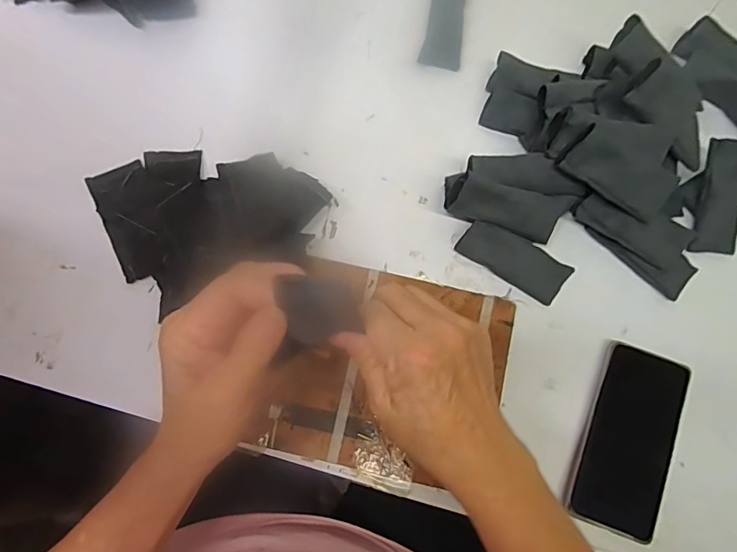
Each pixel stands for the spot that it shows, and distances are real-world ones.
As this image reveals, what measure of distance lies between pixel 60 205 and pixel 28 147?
3.12 inches

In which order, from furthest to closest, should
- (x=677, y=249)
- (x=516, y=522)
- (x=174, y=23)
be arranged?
(x=174, y=23), (x=677, y=249), (x=516, y=522)

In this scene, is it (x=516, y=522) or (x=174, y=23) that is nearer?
(x=516, y=522)

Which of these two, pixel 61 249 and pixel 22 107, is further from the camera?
pixel 22 107

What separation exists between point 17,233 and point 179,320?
0.32 metres

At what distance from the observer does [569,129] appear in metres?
0.42

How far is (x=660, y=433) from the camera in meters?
0.42

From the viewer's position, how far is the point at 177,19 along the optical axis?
495 millimetres

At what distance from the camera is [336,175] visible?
0.47 meters

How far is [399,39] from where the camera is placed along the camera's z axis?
0.51 metres

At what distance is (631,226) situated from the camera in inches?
17.61

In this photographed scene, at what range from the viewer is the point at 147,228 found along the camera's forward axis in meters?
0.43

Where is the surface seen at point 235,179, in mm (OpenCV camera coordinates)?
(-125, -88, 427)

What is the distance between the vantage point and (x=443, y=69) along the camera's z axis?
1.659 ft

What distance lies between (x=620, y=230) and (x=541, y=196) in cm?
8.4

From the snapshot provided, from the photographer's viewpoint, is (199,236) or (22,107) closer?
(199,236)

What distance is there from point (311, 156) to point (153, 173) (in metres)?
0.16

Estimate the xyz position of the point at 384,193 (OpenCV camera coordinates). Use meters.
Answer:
(0.015, -0.079, 0.467)

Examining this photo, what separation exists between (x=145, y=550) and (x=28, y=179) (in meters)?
0.38

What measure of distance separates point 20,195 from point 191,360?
0.35m

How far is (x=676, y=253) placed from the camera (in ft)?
1.47

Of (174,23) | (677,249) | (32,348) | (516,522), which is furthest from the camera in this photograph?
(174,23)

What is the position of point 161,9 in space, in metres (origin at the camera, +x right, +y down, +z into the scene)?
(-0.217, -0.274, 0.490)
